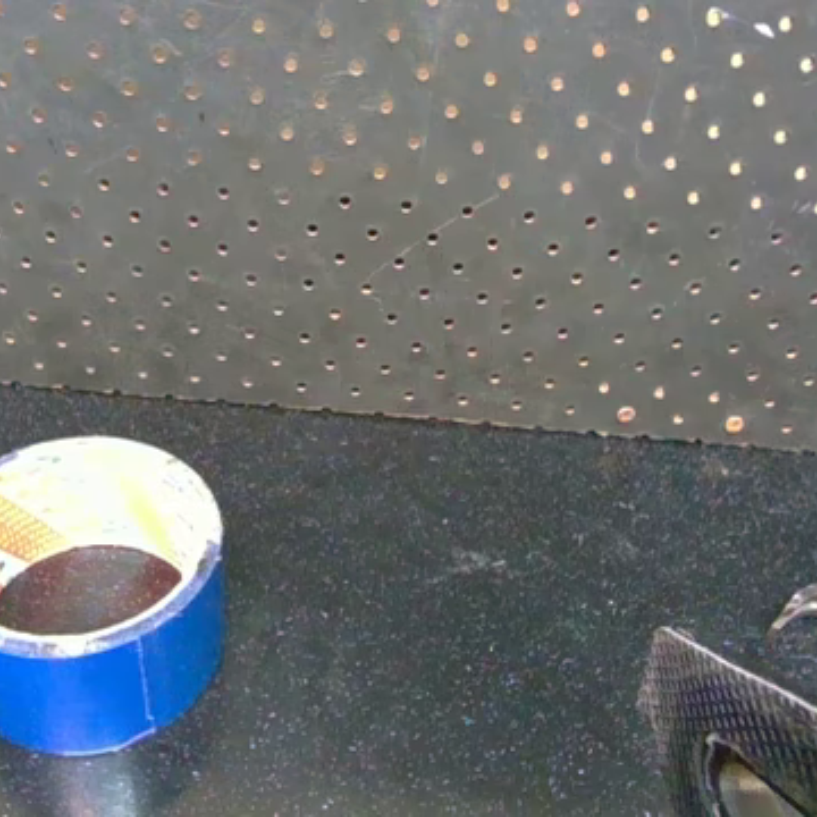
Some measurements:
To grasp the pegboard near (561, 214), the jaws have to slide right.
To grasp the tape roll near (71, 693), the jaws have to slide left.
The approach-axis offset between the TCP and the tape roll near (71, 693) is 5.8 cm.
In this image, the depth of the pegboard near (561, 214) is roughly 30.5 cm.
